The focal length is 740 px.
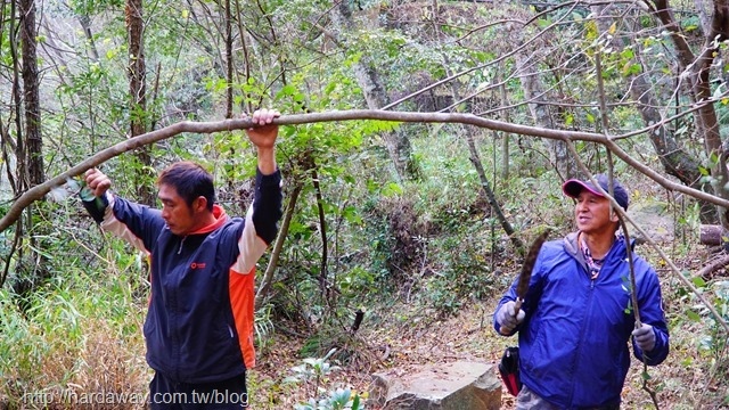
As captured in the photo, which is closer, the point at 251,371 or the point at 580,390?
the point at 580,390

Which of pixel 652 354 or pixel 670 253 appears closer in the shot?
pixel 652 354

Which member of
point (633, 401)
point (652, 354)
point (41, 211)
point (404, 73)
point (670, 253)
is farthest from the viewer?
point (404, 73)

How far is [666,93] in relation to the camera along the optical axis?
9484 mm

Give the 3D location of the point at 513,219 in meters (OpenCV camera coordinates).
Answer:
(2.09, 0.20, 10.43)

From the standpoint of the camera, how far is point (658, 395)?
17.3 feet

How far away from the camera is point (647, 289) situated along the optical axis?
3.04m

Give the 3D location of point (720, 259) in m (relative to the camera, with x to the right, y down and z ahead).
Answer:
(2.84, 0.43, 5.91)

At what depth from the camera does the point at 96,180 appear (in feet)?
10.1

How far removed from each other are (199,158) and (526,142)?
715cm

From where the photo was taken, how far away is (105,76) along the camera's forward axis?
290 inches

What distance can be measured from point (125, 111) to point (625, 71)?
506cm

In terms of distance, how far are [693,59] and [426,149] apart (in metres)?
9.56

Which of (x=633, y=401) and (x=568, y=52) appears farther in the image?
(x=568, y=52)

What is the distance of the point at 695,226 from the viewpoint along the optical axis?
6.85m

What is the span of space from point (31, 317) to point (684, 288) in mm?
4302

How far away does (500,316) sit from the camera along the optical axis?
313 cm

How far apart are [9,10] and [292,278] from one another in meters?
3.42

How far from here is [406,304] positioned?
9766 mm

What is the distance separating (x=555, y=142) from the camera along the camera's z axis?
9.87 m

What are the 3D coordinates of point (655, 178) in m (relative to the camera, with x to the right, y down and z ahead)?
(0.89, -0.08, 2.26)

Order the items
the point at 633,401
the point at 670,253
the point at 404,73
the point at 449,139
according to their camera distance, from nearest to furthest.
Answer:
the point at 633,401
the point at 670,253
the point at 404,73
the point at 449,139

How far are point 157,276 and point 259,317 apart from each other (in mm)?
3543
